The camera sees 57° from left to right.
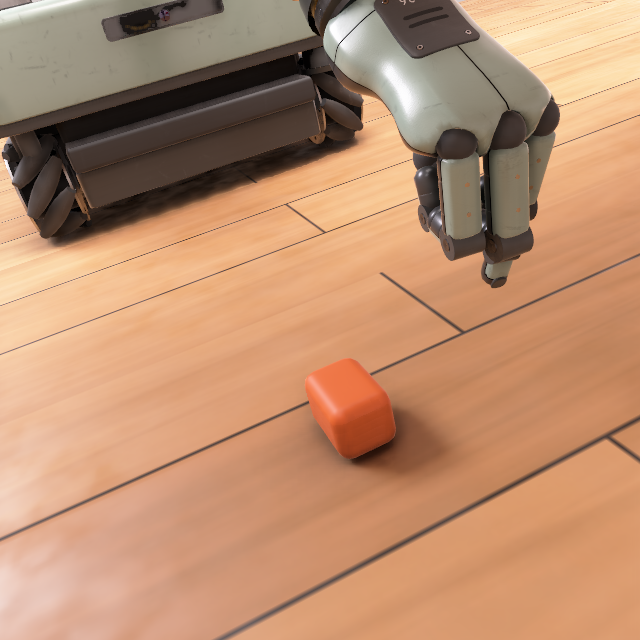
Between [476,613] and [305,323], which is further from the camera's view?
[305,323]

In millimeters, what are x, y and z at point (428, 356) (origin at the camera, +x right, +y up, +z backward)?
(70, -23, -377)

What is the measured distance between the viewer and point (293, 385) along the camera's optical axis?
0.382m

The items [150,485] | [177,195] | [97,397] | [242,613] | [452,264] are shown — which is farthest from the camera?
[177,195]

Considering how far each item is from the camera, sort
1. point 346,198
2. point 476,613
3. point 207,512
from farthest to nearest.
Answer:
point 346,198 > point 207,512 > point 476,613

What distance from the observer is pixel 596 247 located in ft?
1.468

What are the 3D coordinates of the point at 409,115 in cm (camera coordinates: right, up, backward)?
(3.7, 8.4, -24.2)

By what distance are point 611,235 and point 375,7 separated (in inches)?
11.57

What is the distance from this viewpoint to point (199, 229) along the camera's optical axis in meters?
0.681

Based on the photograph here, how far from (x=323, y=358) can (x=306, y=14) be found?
21.0cm

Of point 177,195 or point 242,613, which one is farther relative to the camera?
point 177,195

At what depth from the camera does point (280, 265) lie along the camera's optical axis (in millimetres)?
546

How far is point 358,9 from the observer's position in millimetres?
264

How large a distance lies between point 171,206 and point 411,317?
47.4 cm

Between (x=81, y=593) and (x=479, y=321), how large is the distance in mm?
283

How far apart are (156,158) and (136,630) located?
23.48 inches

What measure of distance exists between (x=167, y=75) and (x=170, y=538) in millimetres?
573

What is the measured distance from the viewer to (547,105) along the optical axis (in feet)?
0.793

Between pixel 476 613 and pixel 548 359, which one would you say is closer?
pixel 476 613

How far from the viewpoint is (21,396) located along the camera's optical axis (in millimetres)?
447

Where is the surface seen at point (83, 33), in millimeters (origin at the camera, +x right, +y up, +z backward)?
(-260, 315, -644)

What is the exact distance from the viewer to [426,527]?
26.8 cm

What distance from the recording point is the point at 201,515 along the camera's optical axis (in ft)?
0.997
